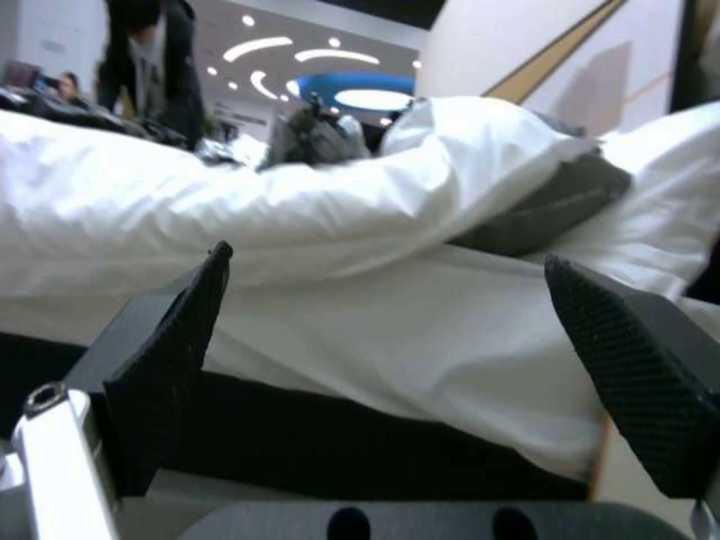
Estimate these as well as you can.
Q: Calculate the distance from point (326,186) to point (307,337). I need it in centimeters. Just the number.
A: 16.2
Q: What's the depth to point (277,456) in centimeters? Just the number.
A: 57.5
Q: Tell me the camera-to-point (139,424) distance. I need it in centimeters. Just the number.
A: 7.9
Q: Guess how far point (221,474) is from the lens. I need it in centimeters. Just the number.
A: 57.5
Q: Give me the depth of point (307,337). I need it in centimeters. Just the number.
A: 51.8
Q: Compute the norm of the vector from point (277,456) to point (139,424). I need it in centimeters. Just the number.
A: 54.1
